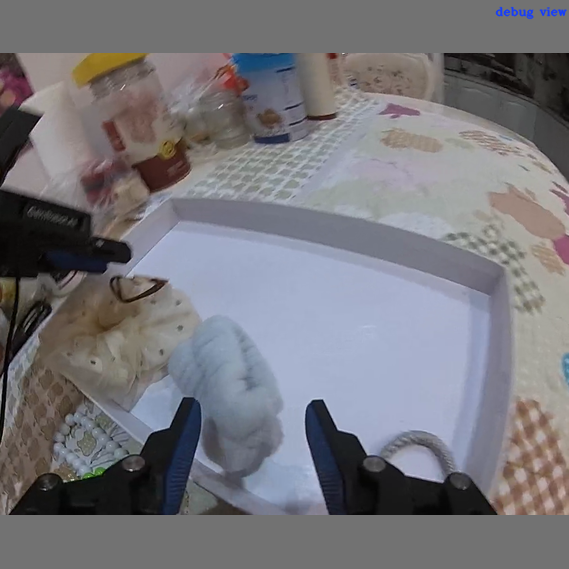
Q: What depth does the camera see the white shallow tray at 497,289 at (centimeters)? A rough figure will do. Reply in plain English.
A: The estimated depth of the white shallow tray at 497,289 from the camera is 19 cm.
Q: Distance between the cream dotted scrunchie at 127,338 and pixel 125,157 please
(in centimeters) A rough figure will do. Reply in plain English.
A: The direct distance between the cream dotted scrunchie at 127,338 and pixel 125,157 works out to 31 cm.
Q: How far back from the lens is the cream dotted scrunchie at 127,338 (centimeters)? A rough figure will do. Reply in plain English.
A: From the viewpoint of this photo, the cream dotted scrunchie at 127,338 is 18 cm away.
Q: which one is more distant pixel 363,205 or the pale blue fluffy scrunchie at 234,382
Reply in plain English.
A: Of the two, pixel 363,205 and the pale blue fluffy scrunchie at 234,382, the farther is pixel 363,205.
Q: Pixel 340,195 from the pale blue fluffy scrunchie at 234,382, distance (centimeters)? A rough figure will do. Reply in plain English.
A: The Euclidean distance from pixel 340,195 to the pale blue fluffy scrunchie at 234,382 measures 26 cm.
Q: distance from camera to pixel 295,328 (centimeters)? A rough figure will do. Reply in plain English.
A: The z-distance from the camera to pixel 295,328 is 20 cm.
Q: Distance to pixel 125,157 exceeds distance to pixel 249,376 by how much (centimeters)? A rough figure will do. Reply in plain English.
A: With pixel 249,376 set to zero depth, pixel 125,157 sits at 23 cm.
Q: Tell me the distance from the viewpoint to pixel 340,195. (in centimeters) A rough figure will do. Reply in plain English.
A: Relative to the camera, pixel 340,195 sits at a depth of 32 cm.
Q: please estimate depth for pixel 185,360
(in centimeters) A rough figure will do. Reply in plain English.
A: The z-distance from the camera to pixel 185,360 is 16 cm.
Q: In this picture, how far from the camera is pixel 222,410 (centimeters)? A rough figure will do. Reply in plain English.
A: Pixel 222,410 lies at roughly 12 cm from the camera.
